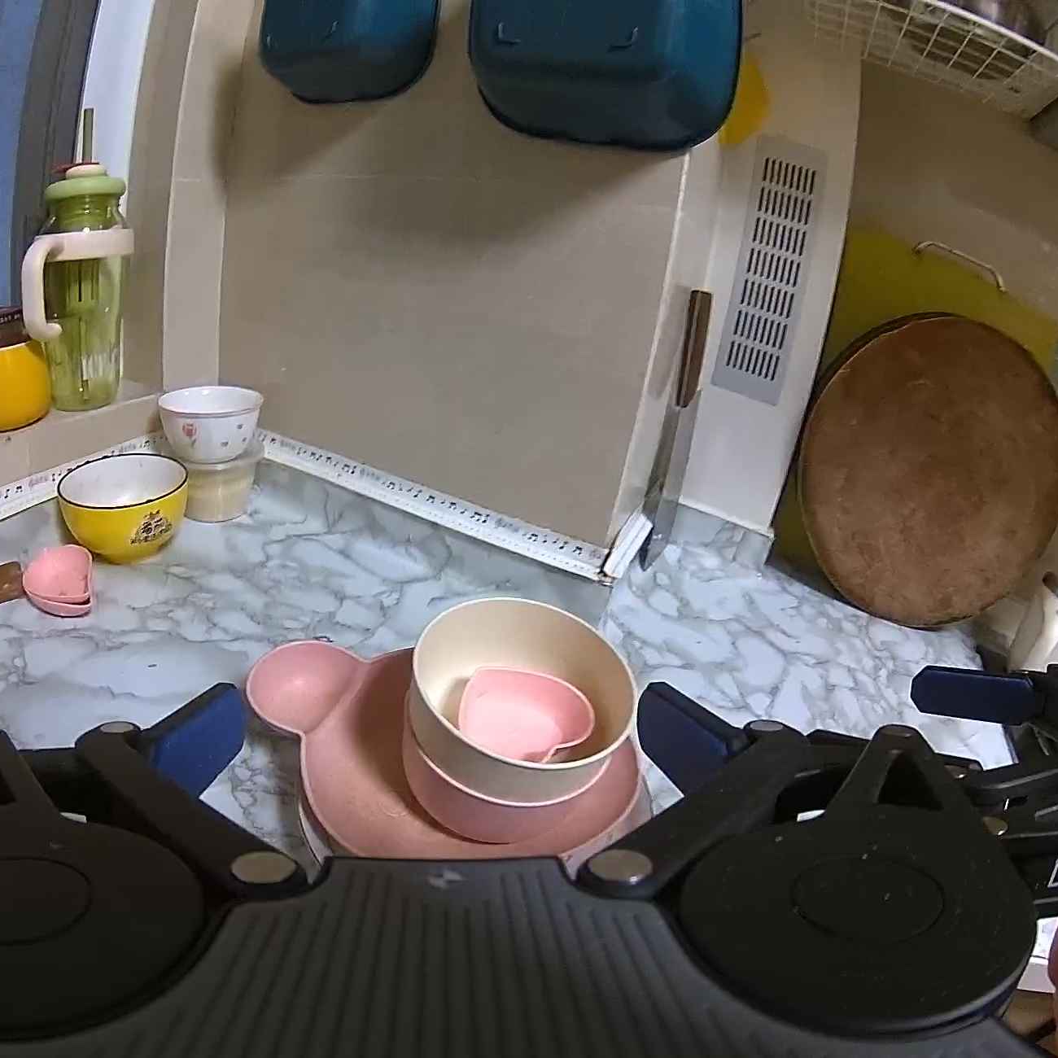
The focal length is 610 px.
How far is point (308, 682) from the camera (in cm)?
35.4
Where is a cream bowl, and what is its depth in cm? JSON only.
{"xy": [519, 633], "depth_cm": 33.7}
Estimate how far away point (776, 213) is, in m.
0.52
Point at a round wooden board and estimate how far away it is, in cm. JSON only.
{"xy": [935, 442], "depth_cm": 50.0}
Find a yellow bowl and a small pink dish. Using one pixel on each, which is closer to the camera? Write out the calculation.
Yellow bowl: at (130, 523), depth ≈ 47.9 cm
Small pink dish: at (523, 714), depth ≈ 32.1 cm
Compare the depths: 32.1 < 47.9
Closer to the camera: small pink dish
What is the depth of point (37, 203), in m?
0.46
